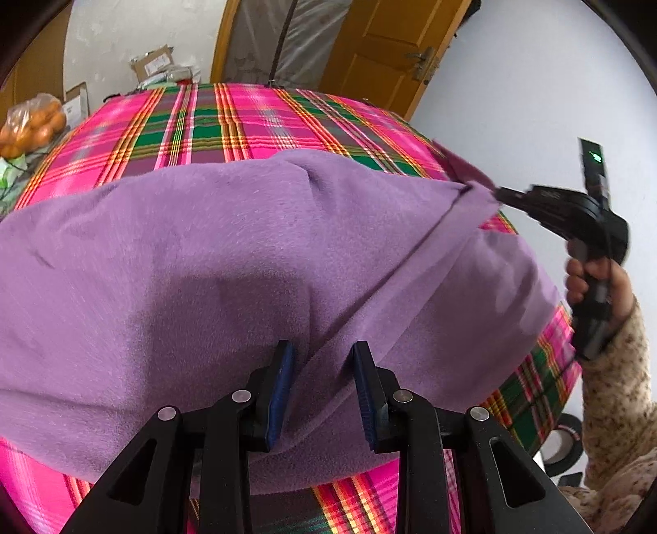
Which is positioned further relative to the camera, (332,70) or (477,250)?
(332,70)

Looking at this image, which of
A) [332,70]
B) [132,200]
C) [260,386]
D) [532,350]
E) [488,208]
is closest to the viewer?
[260,386]

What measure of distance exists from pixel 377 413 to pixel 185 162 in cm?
26.2

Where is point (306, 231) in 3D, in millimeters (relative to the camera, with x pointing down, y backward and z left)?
(-28, -140, 12)

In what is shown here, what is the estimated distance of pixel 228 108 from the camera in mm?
308

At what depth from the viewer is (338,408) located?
11.4 centimetres

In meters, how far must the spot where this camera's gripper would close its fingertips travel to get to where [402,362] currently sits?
0.050

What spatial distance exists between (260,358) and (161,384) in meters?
0.052

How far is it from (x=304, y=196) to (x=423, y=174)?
0.274 meters

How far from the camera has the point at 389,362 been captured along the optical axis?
0.468 feet

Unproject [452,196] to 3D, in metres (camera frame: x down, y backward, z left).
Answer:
(-0.101, -0.258, -0.145)

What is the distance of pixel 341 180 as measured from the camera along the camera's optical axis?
0.171 metres

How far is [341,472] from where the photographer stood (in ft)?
0.316

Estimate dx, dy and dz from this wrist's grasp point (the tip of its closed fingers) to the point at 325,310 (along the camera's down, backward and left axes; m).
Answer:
(-0.020, -0.007, 0.001)

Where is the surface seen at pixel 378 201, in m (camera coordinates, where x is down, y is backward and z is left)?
(-0.062, -0.185, -0.039)

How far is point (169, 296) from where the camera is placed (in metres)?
0.109

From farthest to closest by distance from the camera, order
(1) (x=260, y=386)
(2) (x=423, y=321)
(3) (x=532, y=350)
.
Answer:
(3) (x=532, y=350) → (2) (x=423, y=321) → (1) (x=260, y=386)

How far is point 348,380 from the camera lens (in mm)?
119

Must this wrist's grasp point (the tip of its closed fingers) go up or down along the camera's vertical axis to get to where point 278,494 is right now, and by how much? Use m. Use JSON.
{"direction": "down", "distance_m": 0.065}

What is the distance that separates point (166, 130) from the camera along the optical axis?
9.18 inches

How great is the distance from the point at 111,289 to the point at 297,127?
32.0 cm

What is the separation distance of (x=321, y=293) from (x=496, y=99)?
4.069 feet

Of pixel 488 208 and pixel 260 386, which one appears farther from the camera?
pixel 488 208

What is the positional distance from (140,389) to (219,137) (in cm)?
27.4

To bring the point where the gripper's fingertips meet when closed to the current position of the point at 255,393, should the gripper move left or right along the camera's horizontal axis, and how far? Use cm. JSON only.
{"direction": "left", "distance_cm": 2.5}

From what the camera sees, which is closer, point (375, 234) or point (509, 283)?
point (375, 234)

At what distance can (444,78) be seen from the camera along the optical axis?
2.867ft
